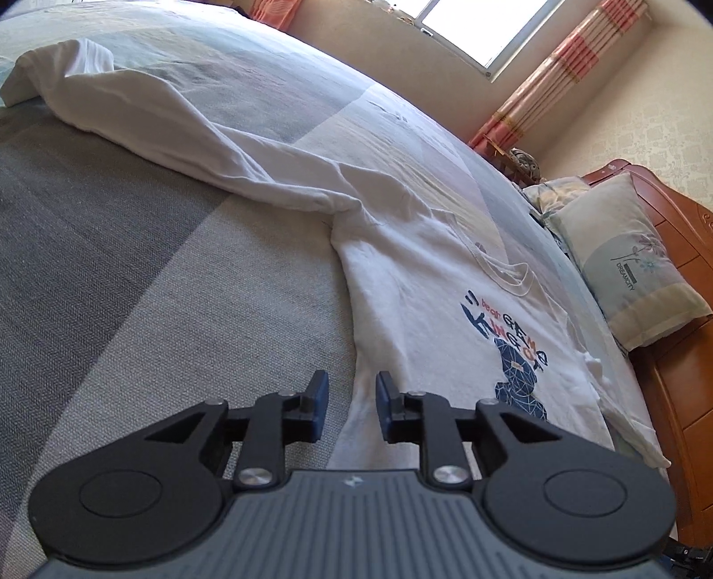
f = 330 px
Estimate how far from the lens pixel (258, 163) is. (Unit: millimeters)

About 245 mm from the camera.

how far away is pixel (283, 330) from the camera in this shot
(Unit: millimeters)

172 mm from the camera.

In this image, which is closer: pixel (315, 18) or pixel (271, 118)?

The nearer one is pixel (271, 118).

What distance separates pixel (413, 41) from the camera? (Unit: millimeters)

I'd say 1781 mm.

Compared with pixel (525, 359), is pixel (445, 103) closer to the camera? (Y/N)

N

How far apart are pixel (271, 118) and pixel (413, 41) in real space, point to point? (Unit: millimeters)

Approximately 2226 mm.

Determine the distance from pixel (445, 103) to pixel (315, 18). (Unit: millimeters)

They're about 1144 mm apart.

